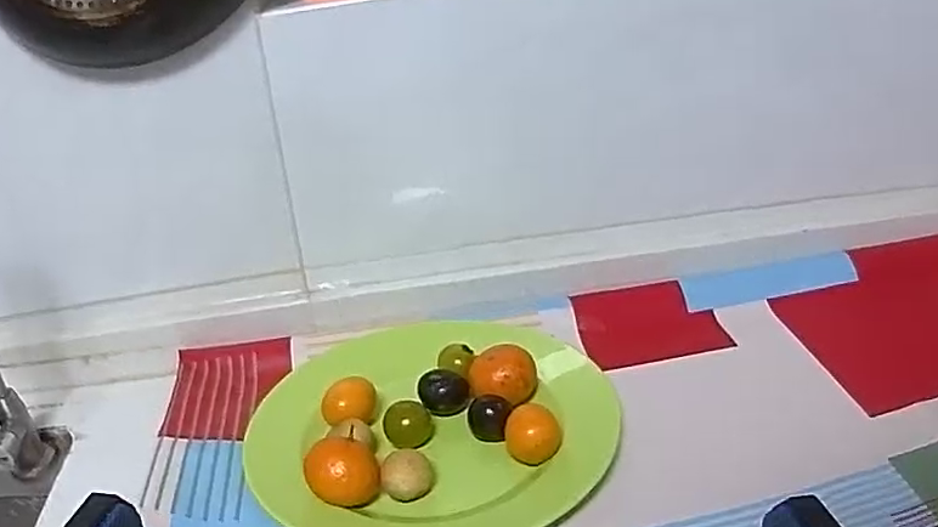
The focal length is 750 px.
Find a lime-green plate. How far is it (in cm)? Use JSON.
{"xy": [484, 503], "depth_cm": 37.7}
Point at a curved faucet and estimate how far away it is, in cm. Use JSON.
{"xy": [18, 448], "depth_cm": 44.9}
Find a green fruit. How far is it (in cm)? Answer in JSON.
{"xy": [410, 426], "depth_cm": 41.9}
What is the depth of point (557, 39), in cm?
47.3
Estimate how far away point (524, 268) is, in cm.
53.4
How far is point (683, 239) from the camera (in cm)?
54.1
